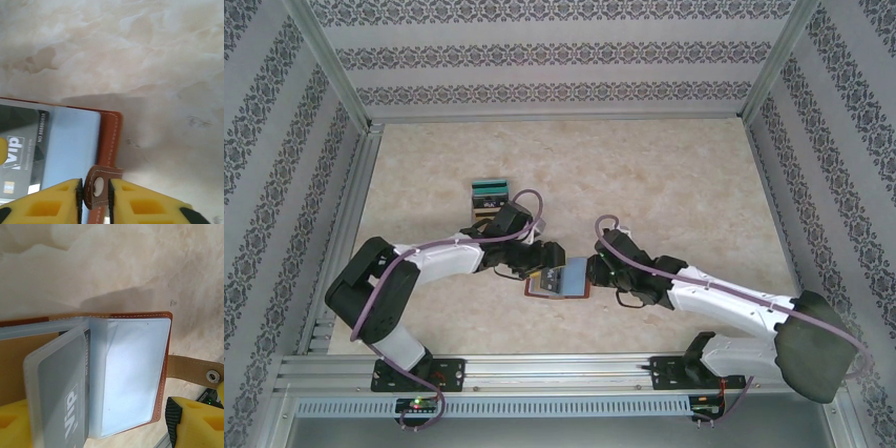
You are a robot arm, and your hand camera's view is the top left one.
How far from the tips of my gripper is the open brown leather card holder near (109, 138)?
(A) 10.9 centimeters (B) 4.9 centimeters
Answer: B
